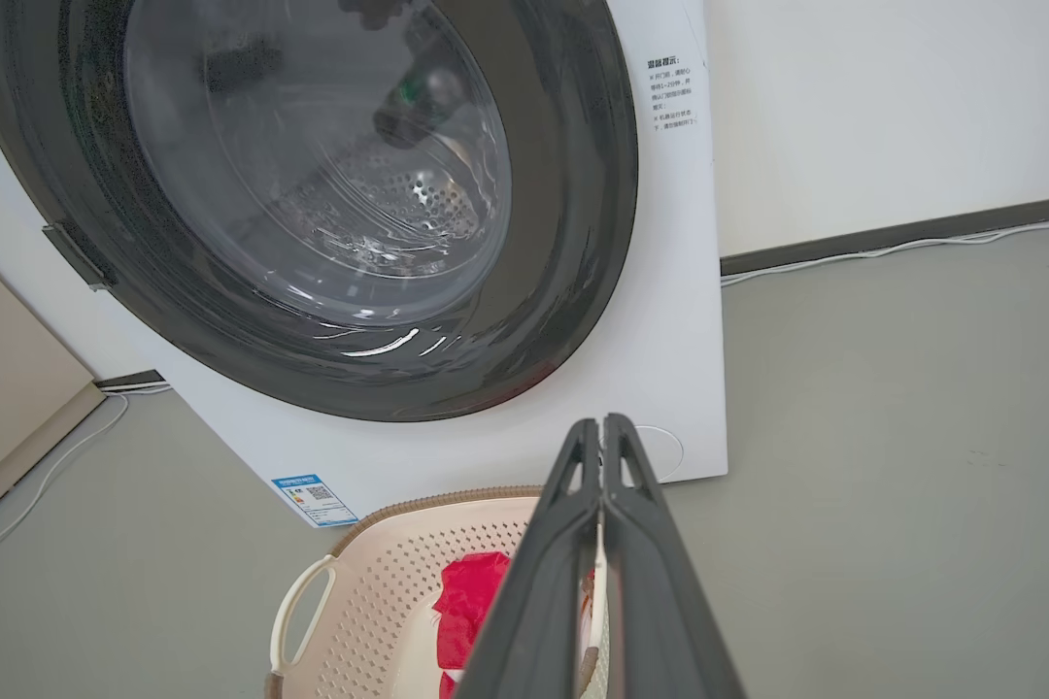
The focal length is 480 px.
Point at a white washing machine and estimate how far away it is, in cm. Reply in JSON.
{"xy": [372, 192], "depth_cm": 44.6}
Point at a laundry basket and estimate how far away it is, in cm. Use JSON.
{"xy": [363, 658], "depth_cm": 50.5}
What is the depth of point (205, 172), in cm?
42.6
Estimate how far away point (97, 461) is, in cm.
112.7
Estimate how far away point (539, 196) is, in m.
0.382
